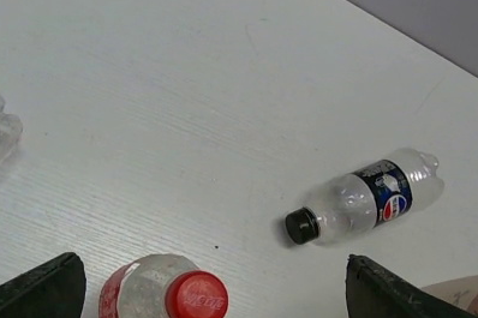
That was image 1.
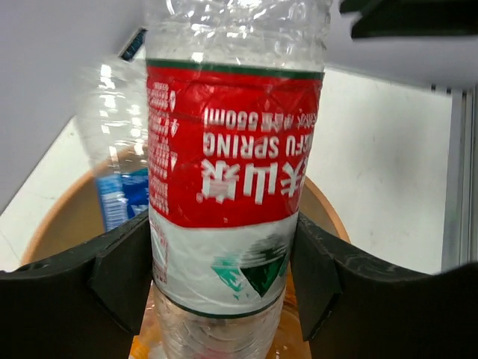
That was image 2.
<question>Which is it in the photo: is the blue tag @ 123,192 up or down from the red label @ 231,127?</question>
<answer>down</answer>
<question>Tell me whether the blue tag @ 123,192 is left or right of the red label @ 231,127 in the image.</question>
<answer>left</answer>
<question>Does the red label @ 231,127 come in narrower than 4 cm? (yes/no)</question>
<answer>no</answer>
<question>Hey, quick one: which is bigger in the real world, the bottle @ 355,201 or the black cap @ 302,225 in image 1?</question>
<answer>the bottle</answer>
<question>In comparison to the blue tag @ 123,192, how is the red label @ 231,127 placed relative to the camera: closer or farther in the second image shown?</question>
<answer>closer</answer>
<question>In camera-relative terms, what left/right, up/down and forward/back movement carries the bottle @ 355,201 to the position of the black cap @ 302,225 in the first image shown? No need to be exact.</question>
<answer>5 cm to the left, then 2 cm down, then 0 cm back</answer>
